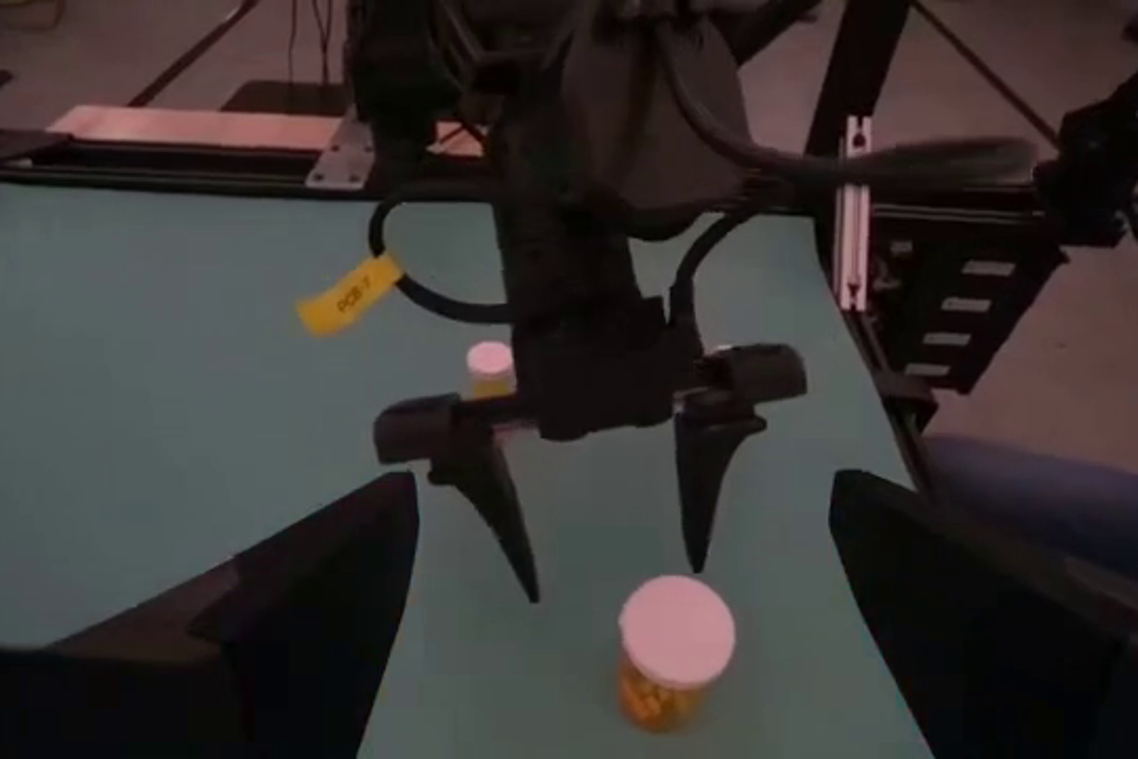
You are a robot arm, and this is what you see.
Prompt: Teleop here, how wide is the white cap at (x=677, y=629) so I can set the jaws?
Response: 1.7 inches.

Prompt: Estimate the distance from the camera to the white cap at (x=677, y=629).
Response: 10.6 inches.

